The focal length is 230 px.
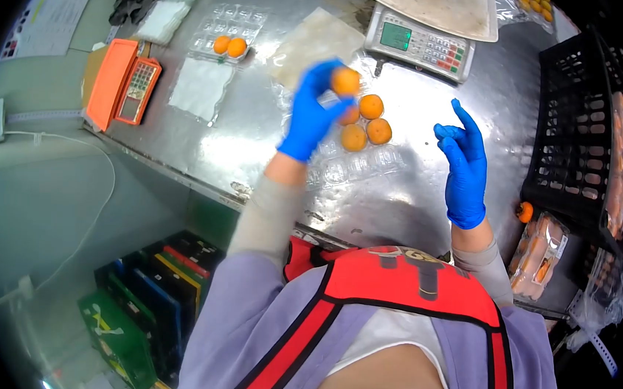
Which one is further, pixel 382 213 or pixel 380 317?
pixel 382 213

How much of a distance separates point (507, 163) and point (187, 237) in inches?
68.72

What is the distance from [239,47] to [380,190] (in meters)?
0.476

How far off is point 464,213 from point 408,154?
225mm

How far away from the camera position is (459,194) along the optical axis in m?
0.248

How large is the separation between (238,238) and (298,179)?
5.41 inches

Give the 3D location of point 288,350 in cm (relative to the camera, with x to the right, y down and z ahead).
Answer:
(-2.1, 13.8, 16.5)

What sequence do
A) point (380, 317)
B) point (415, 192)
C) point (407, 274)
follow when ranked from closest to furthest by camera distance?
point (380, 317)
point (407, 274)
point (415, 192)

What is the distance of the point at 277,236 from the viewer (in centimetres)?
34.8

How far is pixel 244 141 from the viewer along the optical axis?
506 mm

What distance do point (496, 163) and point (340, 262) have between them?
427 millimetres

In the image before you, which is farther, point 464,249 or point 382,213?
point 382,213

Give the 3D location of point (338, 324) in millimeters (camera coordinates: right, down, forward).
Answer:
(25, 123, 190)

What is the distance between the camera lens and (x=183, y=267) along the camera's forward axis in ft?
3.793

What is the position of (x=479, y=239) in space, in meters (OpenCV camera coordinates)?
(0.240, 0.063, 0.254)

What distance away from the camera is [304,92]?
302mm

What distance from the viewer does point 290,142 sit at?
321 mm

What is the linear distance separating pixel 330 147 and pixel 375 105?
0.426 ft

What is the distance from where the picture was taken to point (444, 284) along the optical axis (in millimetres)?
217

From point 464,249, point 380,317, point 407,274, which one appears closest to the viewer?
point 380,317

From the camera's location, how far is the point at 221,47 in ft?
1.488

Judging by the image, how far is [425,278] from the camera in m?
0.228
